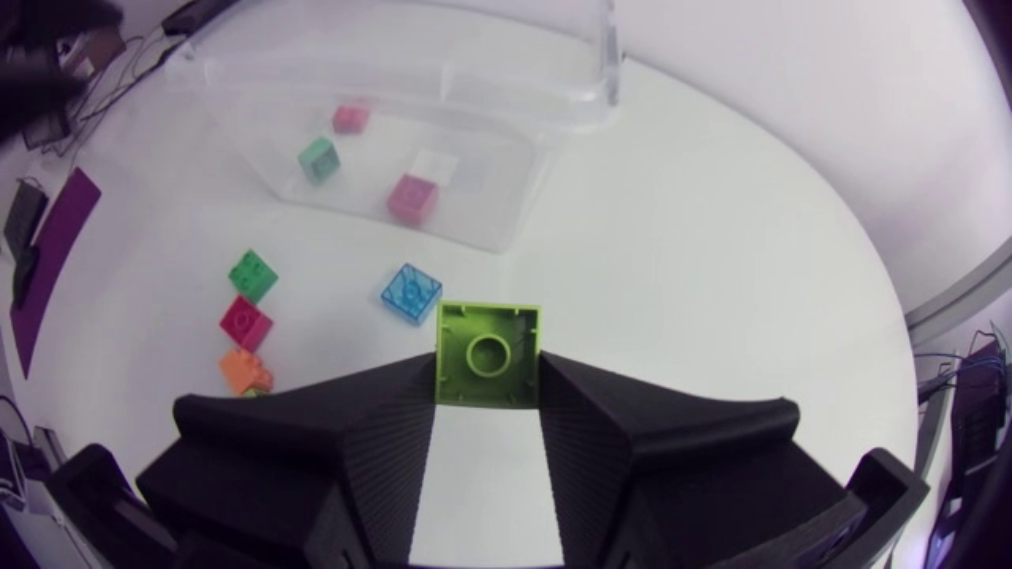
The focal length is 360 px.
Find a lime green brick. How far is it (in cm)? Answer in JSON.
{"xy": [486, 332], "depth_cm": 10.2}
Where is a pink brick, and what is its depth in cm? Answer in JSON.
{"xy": [413, 196], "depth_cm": 24.2}
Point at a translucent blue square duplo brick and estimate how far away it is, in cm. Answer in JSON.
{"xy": [413, 293], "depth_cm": 24.8}
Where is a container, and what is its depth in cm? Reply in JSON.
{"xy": [479, 78], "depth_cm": 12.4}
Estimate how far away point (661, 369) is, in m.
0.254
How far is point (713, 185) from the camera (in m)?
0.353
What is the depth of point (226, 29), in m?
0.171
